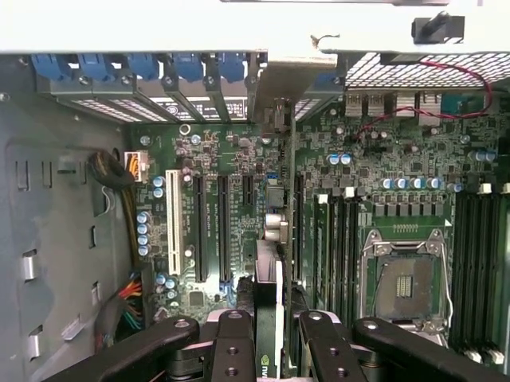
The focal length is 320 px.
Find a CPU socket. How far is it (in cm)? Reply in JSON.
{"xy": [406, 286], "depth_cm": 27.5}
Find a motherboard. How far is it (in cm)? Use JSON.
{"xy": [231, 159], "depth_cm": 26.3}
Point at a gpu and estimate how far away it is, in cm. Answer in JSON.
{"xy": [269, 278], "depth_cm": 13.1}
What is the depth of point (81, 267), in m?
0.19
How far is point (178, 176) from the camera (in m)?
0.25
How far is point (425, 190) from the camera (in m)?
0.27
